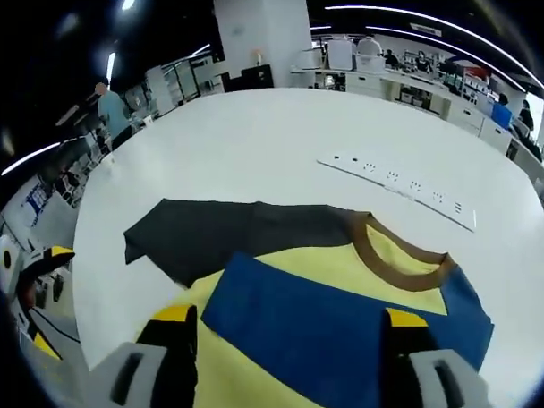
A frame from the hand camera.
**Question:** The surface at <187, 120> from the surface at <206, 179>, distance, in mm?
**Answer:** 666 millimetres

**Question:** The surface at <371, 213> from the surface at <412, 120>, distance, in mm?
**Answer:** 495 millimetres

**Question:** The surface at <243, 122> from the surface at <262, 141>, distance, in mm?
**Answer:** 197 millimetres

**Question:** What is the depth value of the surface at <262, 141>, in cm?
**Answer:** 41.8 centimetres

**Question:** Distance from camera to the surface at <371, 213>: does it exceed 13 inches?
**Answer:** no

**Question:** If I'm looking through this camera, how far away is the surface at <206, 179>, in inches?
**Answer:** 13.6 inches

